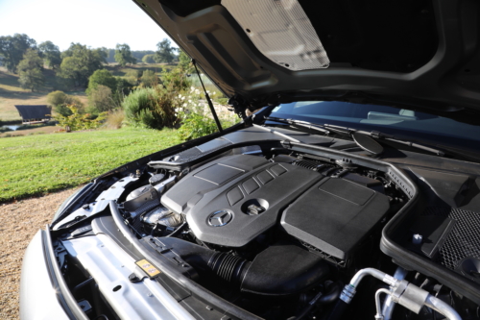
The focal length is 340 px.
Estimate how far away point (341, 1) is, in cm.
83.8
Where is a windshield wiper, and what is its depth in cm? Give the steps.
Location: (349, 134)
Edges: (265, 116), (444, 153)
Size in pixels = √((444 − 265)² + (153 − 116)²) = 183 px
True size ≈ 66.8 cm
Distance from the camera = focal length × true size / size in pixels = 340 × 66.8 / 183 = 124.1 cm
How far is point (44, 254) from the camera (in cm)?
90.2
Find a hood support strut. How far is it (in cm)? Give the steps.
Location: (207, 98)
Edges: (192, 59), (221, 132)
Size in pixels = √((221 − 192)² + (132 − 59)²) = 79 px
True size ≈ 35.1 cm
Distance from the camera = focal length × true size / size in pixels = 340 × 35.1 / 79 = 151.1 cm
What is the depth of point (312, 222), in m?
0.829
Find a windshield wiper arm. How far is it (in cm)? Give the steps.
Location: (383, 137)
Edges: (324, 125), (444, 153)
Size in pixels = √((444 − 324)² + (153 − 125)²) = 123 px
True size ≈ 41.9 cm
Distance from the camera = focal length × true size / size in pixels = 340 × 41.9 / 123 = 115.8 cm
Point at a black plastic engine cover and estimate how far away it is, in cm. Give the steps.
Location: (236, 197)
Edges: (173, 210), (321, 178)
Size in pixels = √((321 − 173)² + (210 − 178)²) = 151 px
True size ≈ 43.8 cm
Distance from the camera = focal length × true size / size in pixels = 340 × 43.8 / 151 = 98.6 cm
